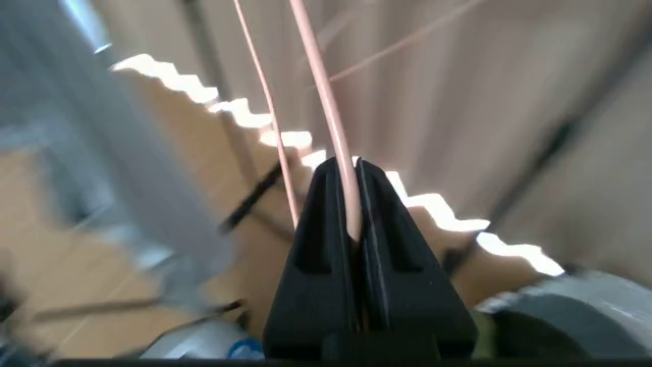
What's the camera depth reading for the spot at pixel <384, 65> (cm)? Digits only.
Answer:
83.3
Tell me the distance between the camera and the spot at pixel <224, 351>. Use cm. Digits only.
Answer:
81.5
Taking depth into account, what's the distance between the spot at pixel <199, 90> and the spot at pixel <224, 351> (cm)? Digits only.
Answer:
104.7
